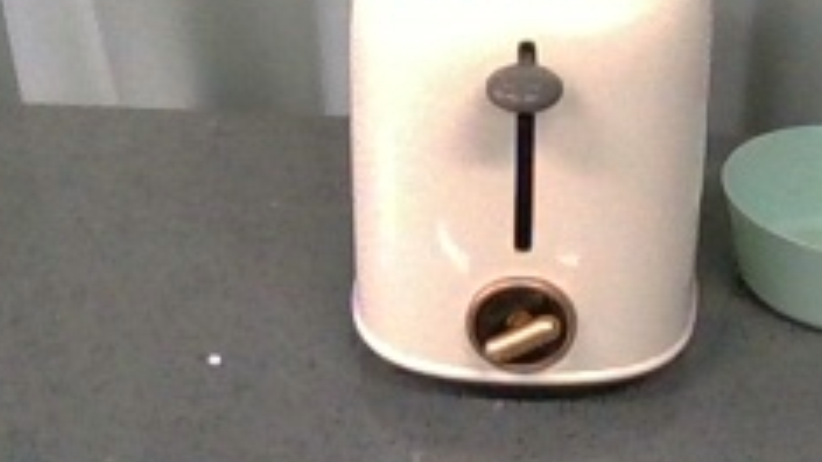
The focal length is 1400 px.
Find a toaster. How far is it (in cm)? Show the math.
Location: (533, 75)
Edge pixels: (351, 110), (704, 110)
Apparent size = 704 - 351 = 353 px
True size ≈ 12.2 cm
Distance = focal length · true size / apparent size = 1400 · 12.2 / 353 = 48.4 cm
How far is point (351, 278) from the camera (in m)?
0.619
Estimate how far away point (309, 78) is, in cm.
77.4
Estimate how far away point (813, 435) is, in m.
0.526
